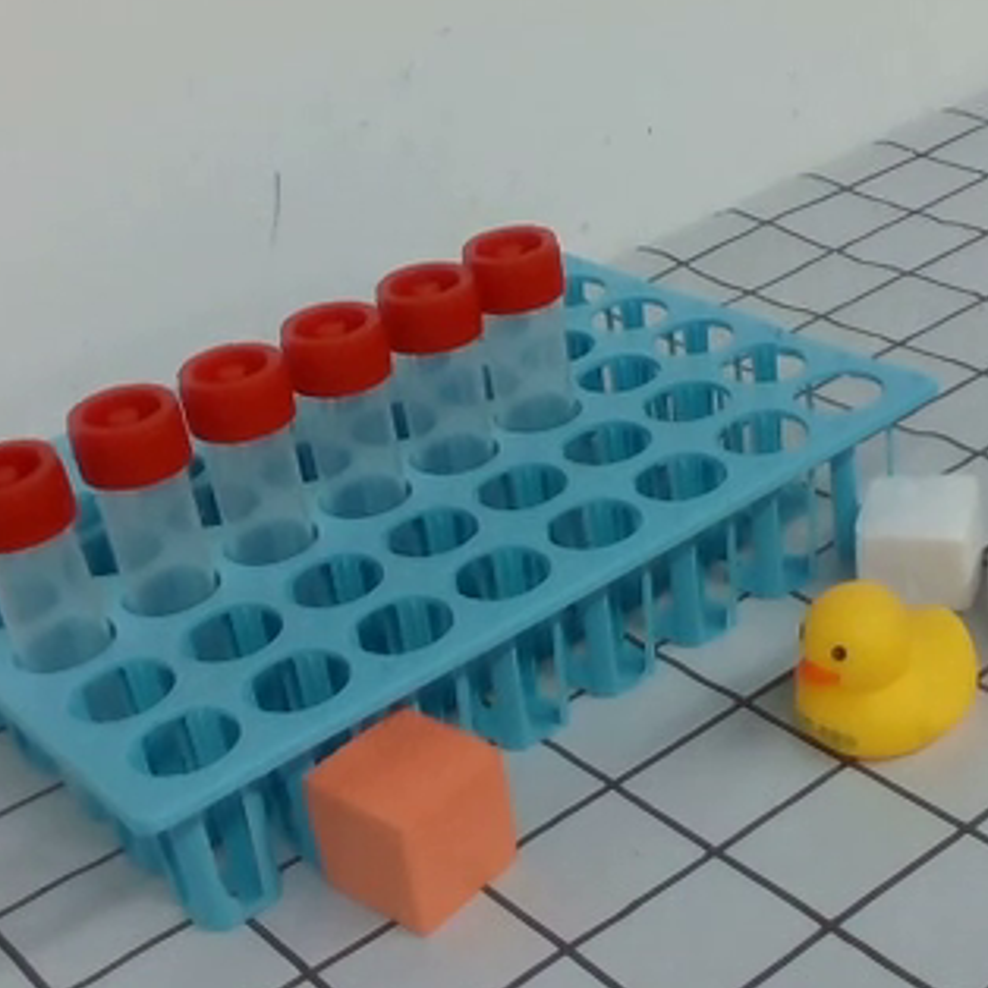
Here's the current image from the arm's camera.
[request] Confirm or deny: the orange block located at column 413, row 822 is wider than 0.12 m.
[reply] No
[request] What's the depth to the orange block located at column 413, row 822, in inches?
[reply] 17.2 in
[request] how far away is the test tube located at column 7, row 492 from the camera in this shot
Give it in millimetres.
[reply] 450 mm
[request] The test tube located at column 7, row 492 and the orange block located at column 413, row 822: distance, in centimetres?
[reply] 12.3 cm
